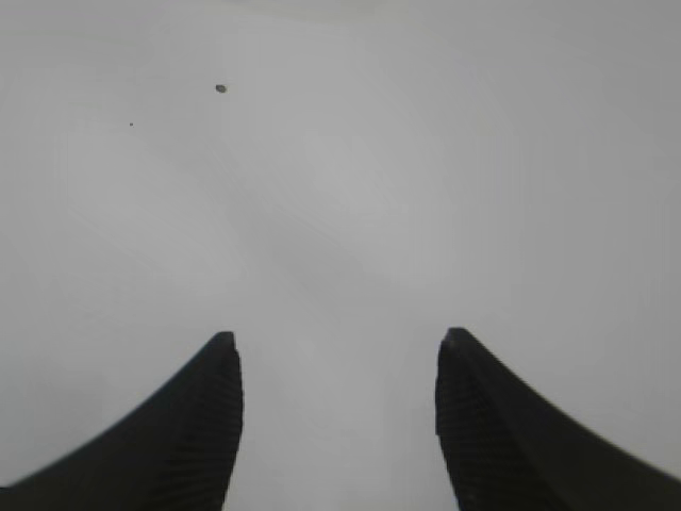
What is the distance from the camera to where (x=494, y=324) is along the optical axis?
355 mm

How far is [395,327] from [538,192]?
137 millimetres

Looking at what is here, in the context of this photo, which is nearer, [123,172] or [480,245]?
[123,172]

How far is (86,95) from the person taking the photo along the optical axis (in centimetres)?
32.7

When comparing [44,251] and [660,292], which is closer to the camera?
[44,251]

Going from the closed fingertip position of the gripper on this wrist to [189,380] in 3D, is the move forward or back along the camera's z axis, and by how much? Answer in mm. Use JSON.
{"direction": "back", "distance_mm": 28}

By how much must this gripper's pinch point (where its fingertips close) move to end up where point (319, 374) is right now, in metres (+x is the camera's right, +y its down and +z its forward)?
(-0.014, 0.064, 0.216)

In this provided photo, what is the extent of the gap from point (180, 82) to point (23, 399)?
21.5cm

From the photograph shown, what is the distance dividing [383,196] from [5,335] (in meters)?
0.25

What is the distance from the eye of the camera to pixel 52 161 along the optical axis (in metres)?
0.32

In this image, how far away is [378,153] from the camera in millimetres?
350

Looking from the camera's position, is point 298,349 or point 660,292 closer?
point 298,349

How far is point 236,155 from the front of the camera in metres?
0.34

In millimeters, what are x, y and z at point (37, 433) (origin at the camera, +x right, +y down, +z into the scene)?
(-182, 118, 314)

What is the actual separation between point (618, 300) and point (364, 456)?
20.5cm

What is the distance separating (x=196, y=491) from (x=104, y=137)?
29.1 cm

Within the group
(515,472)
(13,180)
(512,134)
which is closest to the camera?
(515,472)

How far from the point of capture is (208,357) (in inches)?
4.04

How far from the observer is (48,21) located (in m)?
0.33

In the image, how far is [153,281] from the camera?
1.071 feet

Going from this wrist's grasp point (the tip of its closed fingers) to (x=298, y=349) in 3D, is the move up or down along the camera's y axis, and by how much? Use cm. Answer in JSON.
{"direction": "down", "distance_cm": 4.8}

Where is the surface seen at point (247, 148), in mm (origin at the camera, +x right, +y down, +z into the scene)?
(-62, -57, 339)

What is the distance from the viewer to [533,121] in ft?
1.20

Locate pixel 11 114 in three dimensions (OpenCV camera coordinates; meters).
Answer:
(-0.202, -0.074, 0.320)

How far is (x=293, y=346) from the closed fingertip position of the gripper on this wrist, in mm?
222

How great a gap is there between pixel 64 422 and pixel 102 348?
0.05 meters

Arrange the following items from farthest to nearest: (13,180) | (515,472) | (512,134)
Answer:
(512,134) > (13,180) > (515,472)
